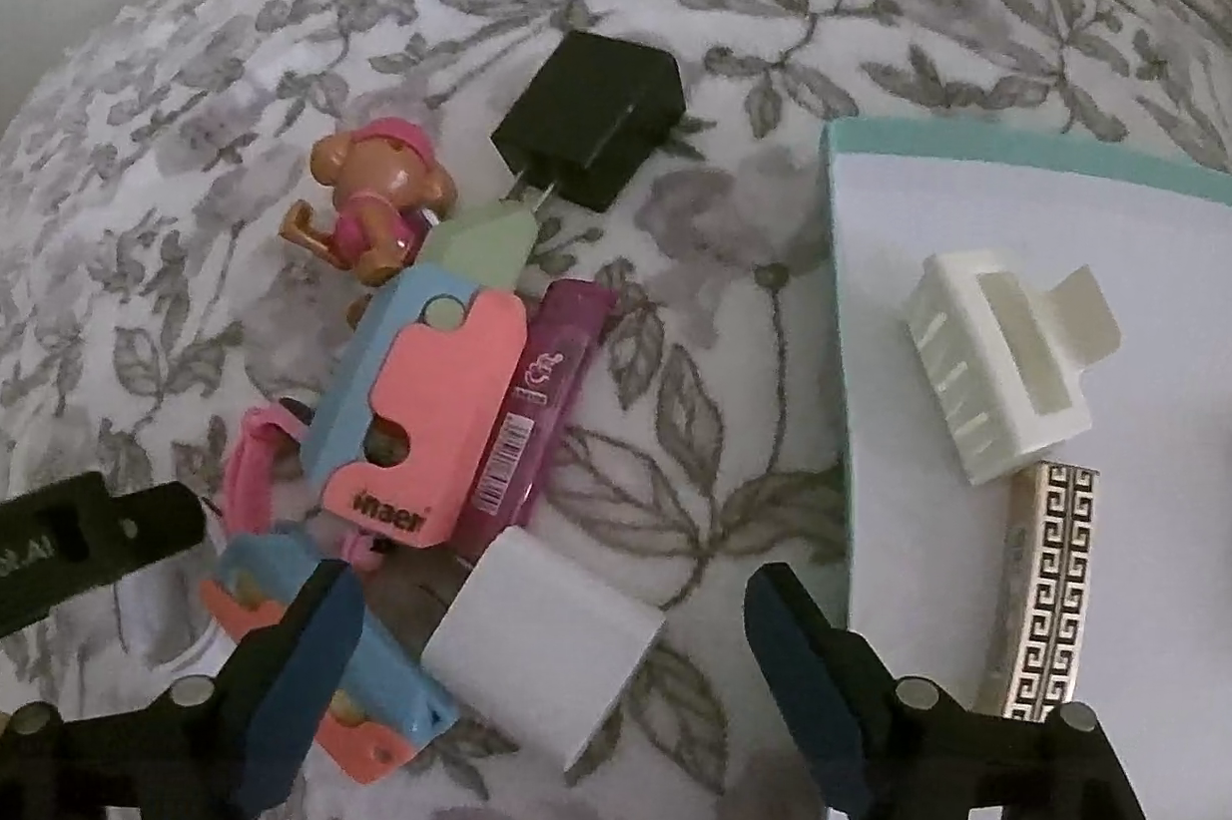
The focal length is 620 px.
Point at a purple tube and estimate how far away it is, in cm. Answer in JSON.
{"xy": [567, 326], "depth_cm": 15.8}
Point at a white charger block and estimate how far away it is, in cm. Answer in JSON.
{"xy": [539, 646], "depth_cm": 11.9}
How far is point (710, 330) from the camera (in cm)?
15.9
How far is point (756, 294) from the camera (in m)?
0.159
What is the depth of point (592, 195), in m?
0.172
